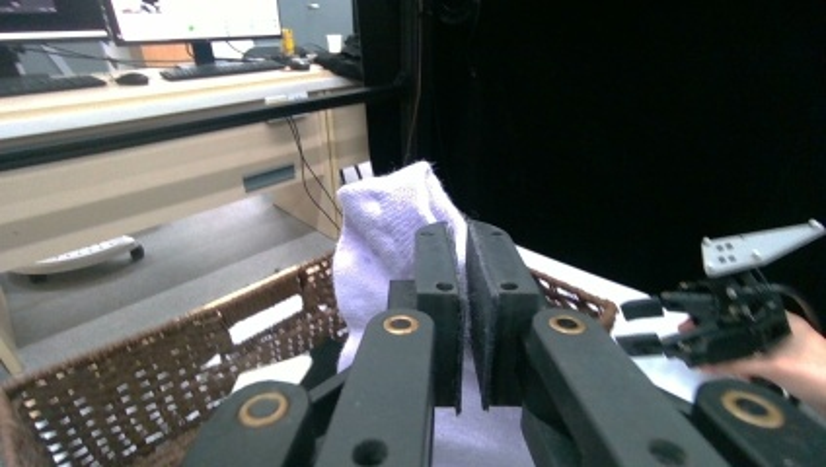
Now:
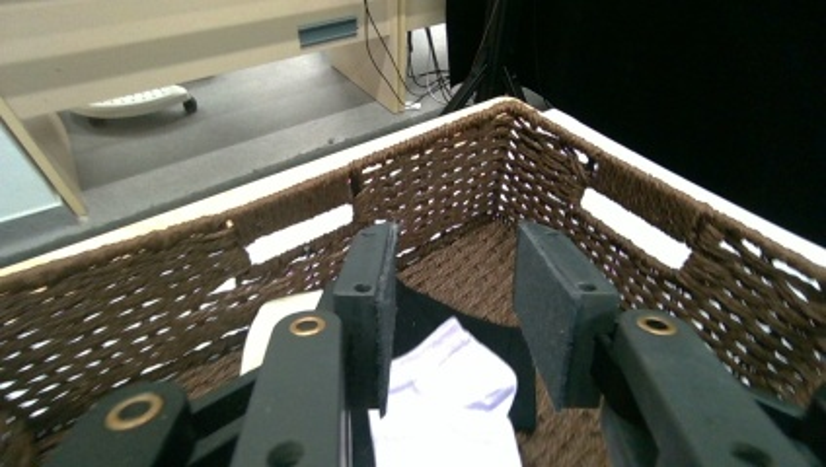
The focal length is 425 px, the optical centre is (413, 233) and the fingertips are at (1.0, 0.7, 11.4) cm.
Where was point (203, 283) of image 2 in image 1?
[198, 358]
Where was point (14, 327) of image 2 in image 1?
[72, 396]
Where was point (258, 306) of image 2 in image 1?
[236, 377]
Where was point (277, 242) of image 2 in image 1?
[250, 326]
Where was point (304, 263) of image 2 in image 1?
[270, 342]
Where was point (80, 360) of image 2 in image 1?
[109, 425]
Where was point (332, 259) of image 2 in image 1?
[290, 337]
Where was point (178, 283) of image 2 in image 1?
[182, 359]
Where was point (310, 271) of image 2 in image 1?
[274, 347]
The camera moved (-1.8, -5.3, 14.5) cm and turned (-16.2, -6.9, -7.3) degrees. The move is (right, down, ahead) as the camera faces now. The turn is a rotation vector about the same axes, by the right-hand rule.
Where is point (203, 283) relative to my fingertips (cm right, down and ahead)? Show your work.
Match in image 1: (198, 358)
Lens distortion: small
Without the rotation = (198, 358) rotated by (16.2, 6.9, 7.3) degrees = (259, 209)
Parallax in y = 209 - 283 = -74 px
Pixels from centre = 209 - 233 = -24 px
Depth = (focal length · move down - pixels from centre · move ahead) / parallax = (425 · (-5.3) - (-24) · 14.5) / (-74) = (-2252.5 - (-348)) / (-74) = -1904.5 / (-74) = 25.7 cm
Right of the camera = (x - centre x) · depth / focal length = (203 - 413) · 25.7 / 425 = -12.7 cm
Down from the camera = (y - centre y) · depth / focal length = (283 - 233) · 25.7 / 425 = 3.0 cm
Offset = (right, down, depth) - fingertips = (-12.7, 3.0, 25.7) - (1.0, 0.7, 11.4) = (-13.7, 2.3, 14.3) cm
Between the fingers? no
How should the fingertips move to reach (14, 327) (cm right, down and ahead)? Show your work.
Match in image 1: (72, 396)
Lens distortion: small
Without the rotation = (72, 396) rotated by (16.2, 6.9, 7.3) degrees = (154, 226)
Parallax in x = 154 - 14 = 140 px
Pixels from centre = 154 - 413 = -259 px
Depth = (focal length · move right - pixels from centre · move ahead) / parallax = (425 · (-1.8) - (-259) · 14.5) / 140 = (-765 - (-3755.5)) / 140 = 2990.5 / 140 = 21.4 cm
Right of the camera ≈ -20.3 cm
Down from the camera ≈ 4.8 cm
Offset = (right, down, depth) - fingertips = (-20.3, 4.8, 21.4) - (1.0, 0.7, 11.4) = (-21.3, 4.1, 10.0) cm
Between the fingers? no
